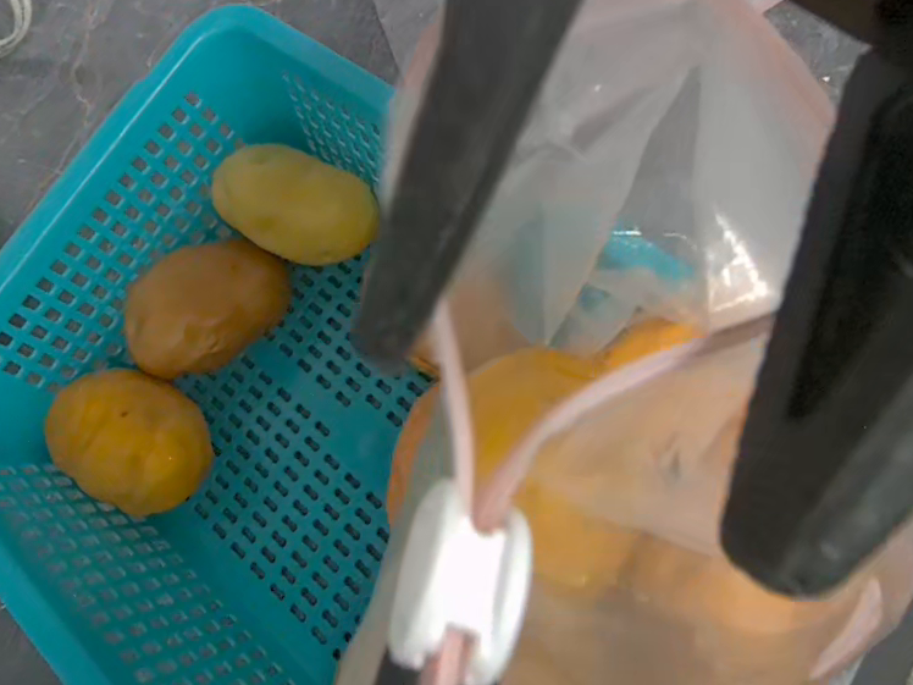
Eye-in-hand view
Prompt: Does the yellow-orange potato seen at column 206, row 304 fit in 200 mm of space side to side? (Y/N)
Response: Y.

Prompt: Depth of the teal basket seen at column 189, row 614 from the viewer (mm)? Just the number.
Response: 387

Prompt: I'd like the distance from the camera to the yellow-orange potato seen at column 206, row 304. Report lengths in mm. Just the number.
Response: 420

